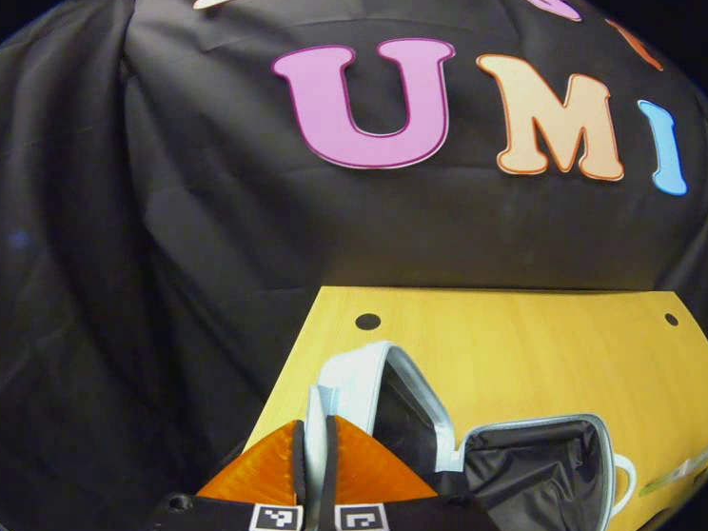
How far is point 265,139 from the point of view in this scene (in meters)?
0.543

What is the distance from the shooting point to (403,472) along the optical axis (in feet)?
0.279

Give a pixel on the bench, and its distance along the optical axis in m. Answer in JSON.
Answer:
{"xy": [521, 349], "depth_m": 0.512}

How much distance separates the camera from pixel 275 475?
80 mm

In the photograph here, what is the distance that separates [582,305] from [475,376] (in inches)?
15.78

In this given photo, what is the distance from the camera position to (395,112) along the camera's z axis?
48.1 cm

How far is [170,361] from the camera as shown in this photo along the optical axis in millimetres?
618

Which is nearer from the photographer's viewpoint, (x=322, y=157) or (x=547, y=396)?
(x=547, y=396)

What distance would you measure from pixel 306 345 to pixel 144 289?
1.317ft

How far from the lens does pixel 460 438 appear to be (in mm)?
360

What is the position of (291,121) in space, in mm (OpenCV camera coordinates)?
(-110, -319, 518)

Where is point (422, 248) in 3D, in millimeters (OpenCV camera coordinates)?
(148, -43, 651)

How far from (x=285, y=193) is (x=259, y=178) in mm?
67

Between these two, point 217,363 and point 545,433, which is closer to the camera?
point 545,433

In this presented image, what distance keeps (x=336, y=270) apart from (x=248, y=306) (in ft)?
0.856

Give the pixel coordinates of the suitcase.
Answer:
(540,493)

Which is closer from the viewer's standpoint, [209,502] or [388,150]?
[209,502]

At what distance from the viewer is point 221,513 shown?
0.049 meters

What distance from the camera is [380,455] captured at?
0.321 feet
